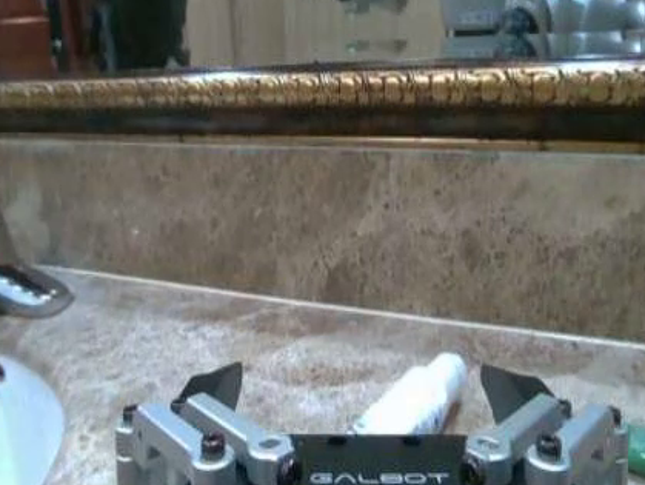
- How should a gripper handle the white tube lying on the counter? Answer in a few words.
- Grip it gently, without squeezing hard.
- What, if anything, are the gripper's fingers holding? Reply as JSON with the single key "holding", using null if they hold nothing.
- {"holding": null}
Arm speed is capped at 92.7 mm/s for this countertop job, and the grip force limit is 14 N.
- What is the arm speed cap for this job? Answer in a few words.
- 92.7 mm/s
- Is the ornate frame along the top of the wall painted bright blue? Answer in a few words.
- No, it isn't.
- Estimate depth: the tube at <413, 394>. No need to be exact. Reply in plain English.
- The camera is 0.34 m from the tube at <413, 394>.
- From the camera, how far is the spot at <43, 108>? No need to be exact. Reply in plain English.
- Estimated at 0.56 m.
